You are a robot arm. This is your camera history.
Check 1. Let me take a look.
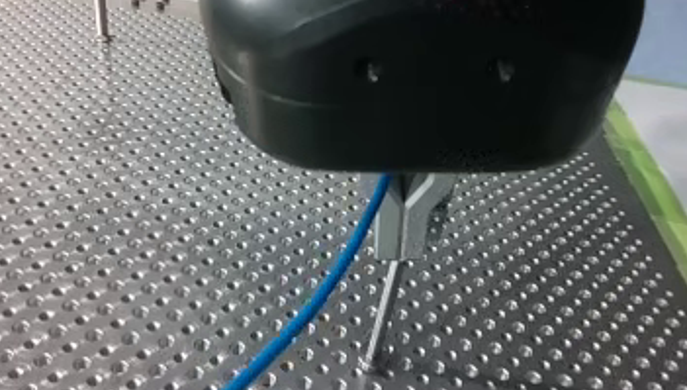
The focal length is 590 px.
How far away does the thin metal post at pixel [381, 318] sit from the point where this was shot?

12.9 inches

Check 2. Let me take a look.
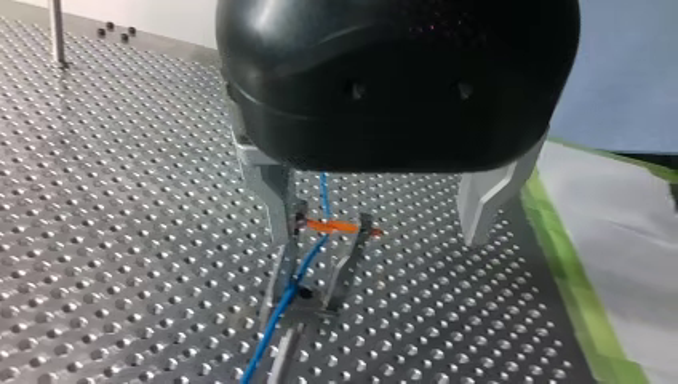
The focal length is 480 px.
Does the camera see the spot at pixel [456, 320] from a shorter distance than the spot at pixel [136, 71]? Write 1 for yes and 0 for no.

1

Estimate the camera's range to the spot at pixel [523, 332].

15.7 inches

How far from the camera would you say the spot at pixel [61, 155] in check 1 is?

18.7 inches

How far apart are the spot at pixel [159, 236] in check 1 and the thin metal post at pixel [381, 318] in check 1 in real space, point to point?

7.0 inches

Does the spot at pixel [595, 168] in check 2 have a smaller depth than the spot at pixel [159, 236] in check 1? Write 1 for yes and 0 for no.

0

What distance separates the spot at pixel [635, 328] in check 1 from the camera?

16.1 inches

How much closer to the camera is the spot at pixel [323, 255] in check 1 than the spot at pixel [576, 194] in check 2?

8.3 inches

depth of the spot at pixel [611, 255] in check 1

18.6 inches

